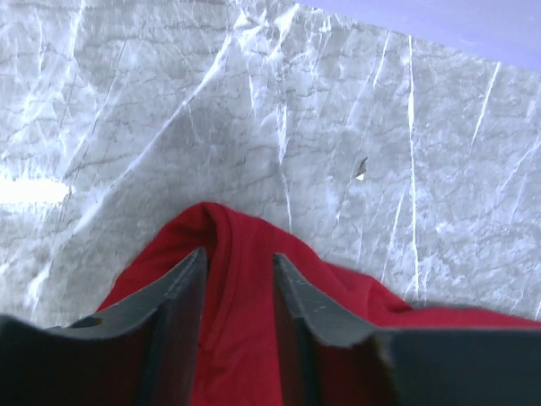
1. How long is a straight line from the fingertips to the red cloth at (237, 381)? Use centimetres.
Estimated at 8.9 centimetres.
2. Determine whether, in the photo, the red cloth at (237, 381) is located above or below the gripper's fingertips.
In the photo, the red cloth at (237, 381) is below the gripper's fingertips.
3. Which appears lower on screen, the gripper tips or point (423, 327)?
In the image, point (423, 327) appears lower than the gripper tips.
